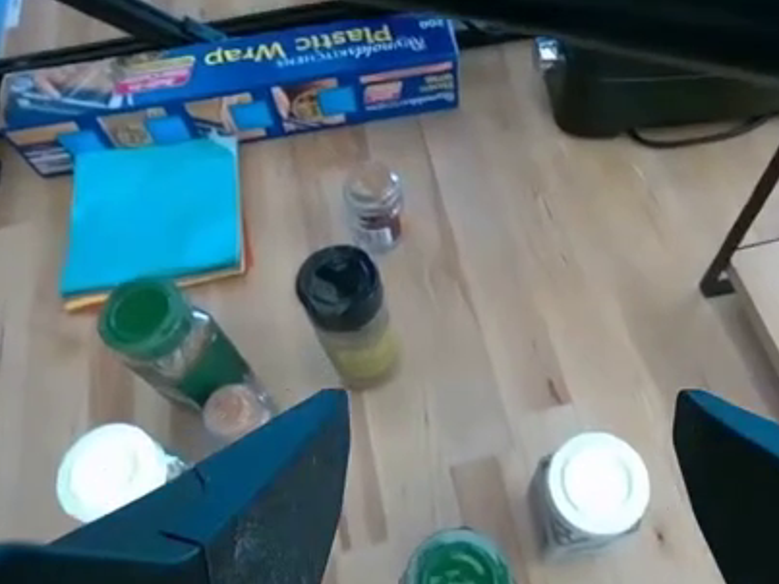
Q1. Is the dark-lidded spice jar @ [339, 287] small enough across to fit a 7 cm opening? Return JSON.
A1. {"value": true}

Q2. What's the camera depth reading for the dark-lidded spice jar @ [339, 287]? (in centimetres) Return JSON.
A2. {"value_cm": 32.5}

